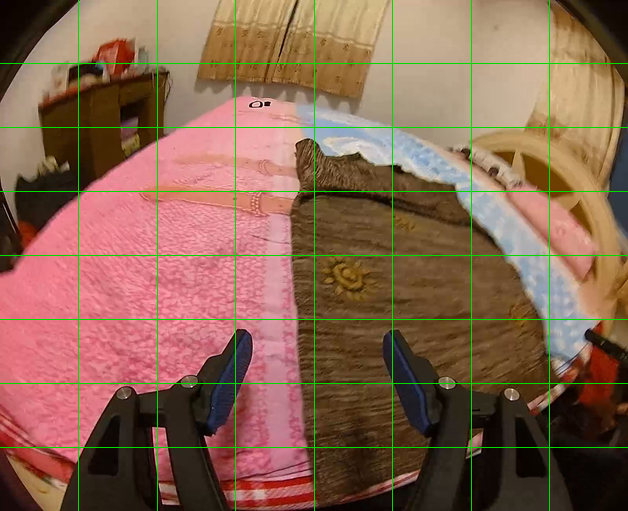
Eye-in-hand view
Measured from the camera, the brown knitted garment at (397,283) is 8.9 inches away.
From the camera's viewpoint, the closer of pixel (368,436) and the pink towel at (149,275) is pixel (368,436).
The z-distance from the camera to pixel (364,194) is 13.0 inches.
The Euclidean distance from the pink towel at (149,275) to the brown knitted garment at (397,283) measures 8.6 inches.
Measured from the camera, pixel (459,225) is 14.8 inches away.
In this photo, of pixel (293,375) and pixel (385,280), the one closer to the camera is pixel (293,375).
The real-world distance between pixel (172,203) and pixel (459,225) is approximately 17.4 inches.
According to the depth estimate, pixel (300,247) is 8.7 inches from the camera.
